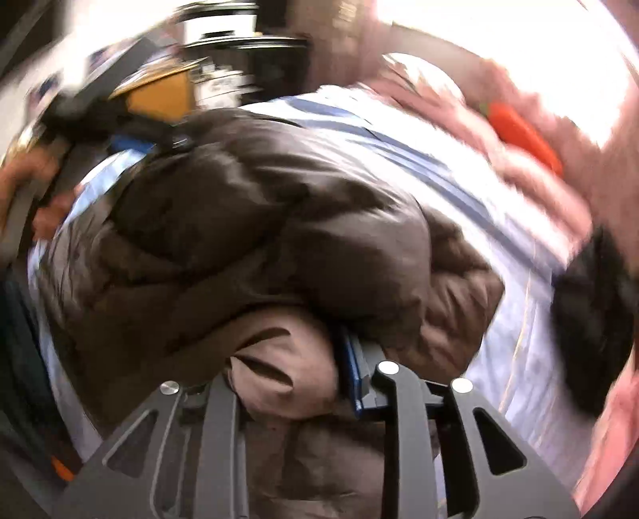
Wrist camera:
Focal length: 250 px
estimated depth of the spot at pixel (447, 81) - 758 millimetres.
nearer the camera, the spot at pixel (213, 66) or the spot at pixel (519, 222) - The spot at pixel (519, 222).
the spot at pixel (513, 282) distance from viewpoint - 371 millimetres.
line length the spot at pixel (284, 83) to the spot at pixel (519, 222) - 1710 millimetres.
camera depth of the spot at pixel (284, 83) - 1435 millimetres.
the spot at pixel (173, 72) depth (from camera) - 798 millimetres.
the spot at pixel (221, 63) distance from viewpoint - 1104 millimetres.
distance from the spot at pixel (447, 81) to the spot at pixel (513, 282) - 946 millimetres.
